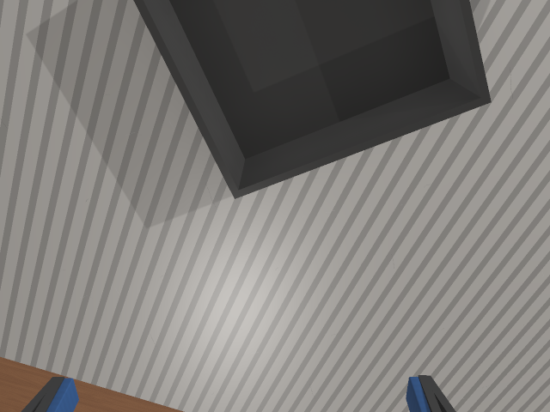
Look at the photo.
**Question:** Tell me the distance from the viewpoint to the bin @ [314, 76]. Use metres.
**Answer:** 0.314

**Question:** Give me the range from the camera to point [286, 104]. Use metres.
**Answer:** 0.323

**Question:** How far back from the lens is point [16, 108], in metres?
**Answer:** 0.331

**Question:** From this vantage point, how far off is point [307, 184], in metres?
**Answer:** 0.354

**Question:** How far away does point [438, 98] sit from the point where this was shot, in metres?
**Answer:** 0.289

